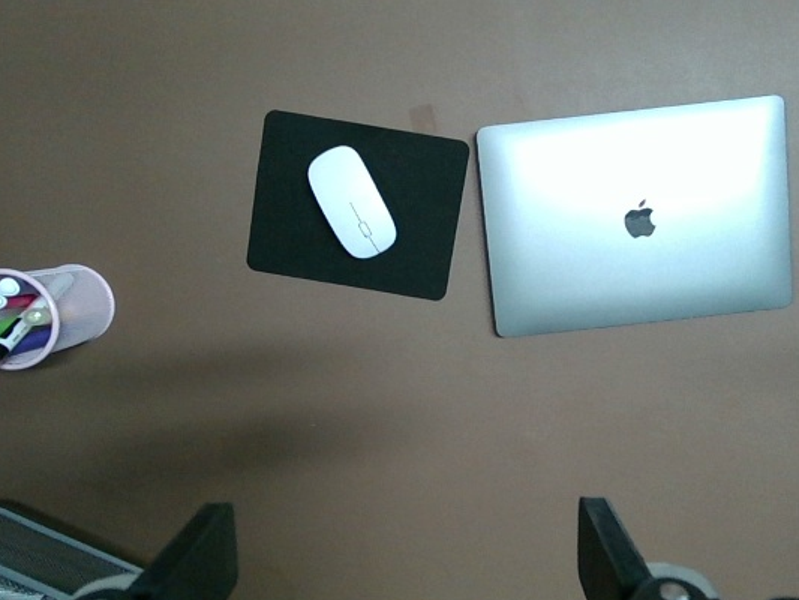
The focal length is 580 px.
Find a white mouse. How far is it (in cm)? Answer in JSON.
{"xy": [344, 188], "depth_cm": 56.4}
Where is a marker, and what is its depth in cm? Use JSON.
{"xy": [14, 335], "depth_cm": 50.4}
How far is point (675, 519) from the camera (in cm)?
62.3
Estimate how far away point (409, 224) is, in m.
0.586
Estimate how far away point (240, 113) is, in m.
0.576
